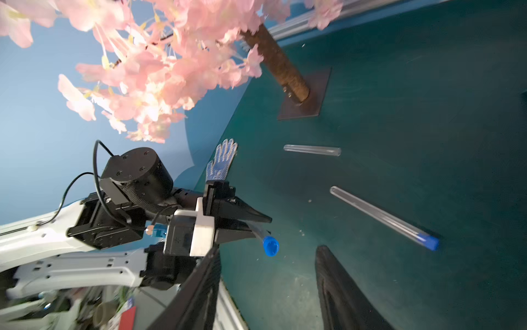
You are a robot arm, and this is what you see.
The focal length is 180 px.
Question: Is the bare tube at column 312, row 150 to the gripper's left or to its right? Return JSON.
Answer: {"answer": "right"}

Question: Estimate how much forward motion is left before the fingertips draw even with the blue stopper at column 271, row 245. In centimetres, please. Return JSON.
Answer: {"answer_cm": 7.6}

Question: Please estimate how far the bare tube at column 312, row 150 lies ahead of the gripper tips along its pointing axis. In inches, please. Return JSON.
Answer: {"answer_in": 12.9}

